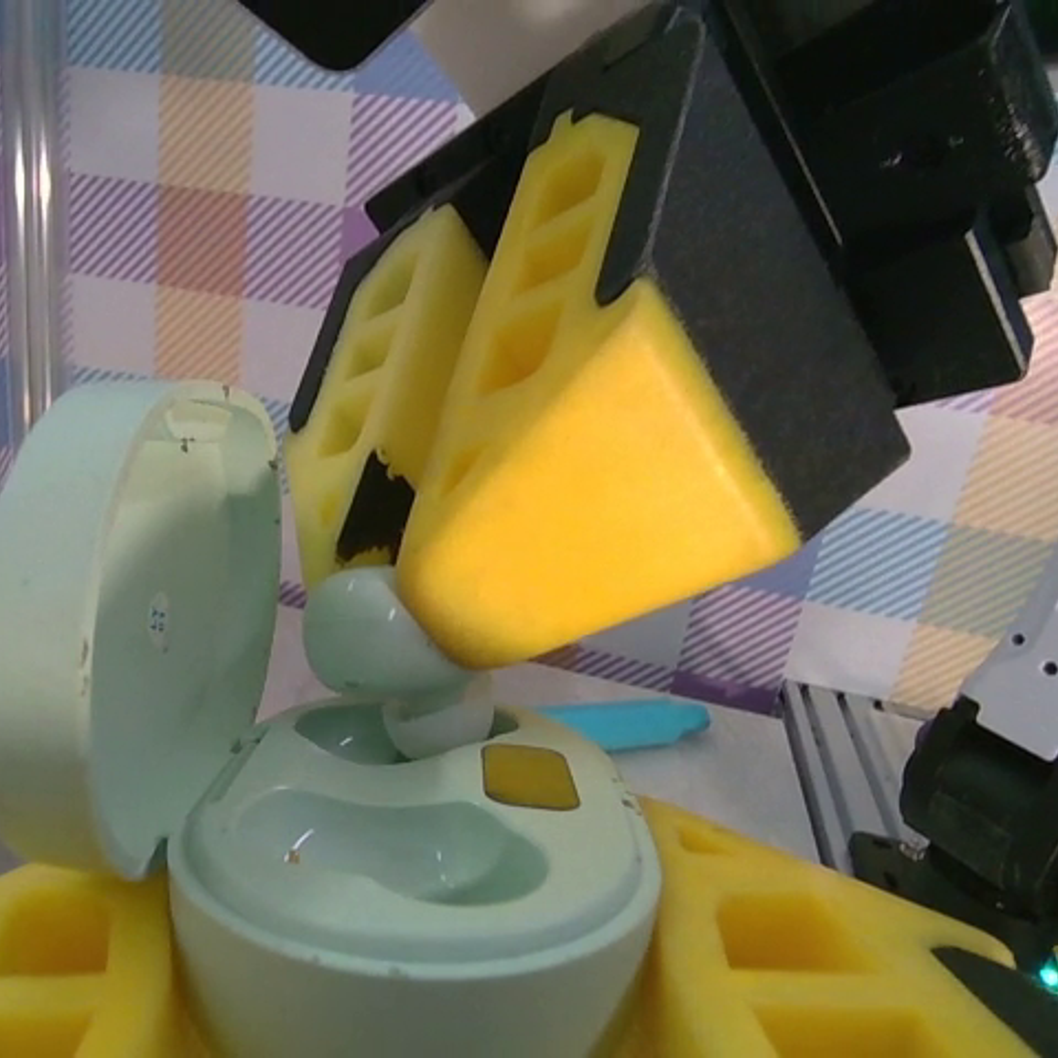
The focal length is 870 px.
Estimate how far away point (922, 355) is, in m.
0.121
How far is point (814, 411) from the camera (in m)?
0.091
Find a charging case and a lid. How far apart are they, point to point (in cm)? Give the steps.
Charging case: at (375, 902), depth ≈ 5.5 cm
Lid: at (131, 556), depth ≈ 6.8 cm
Offset in the image plane ≈ 2.9 cm
Depth offset = 6.8 − 5.5 = 1.3 cm
Straight-line distance = √(offset in the image plane² + depth offset²) = √(2.9² + 1.3²) = 3.2 cm
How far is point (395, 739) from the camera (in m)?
0.086
